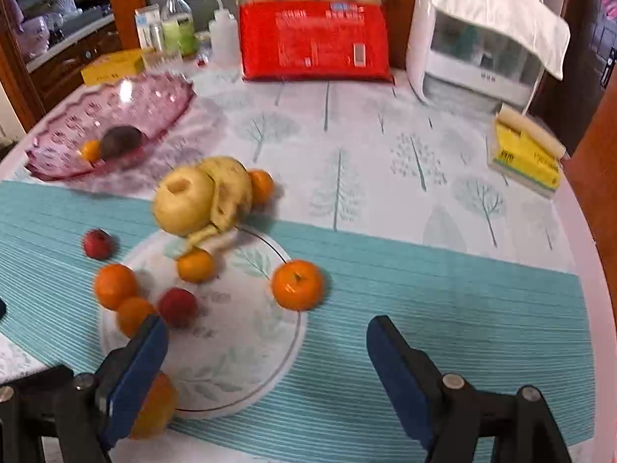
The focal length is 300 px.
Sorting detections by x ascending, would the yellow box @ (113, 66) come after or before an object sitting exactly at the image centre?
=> before
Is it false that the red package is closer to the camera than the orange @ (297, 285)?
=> yes
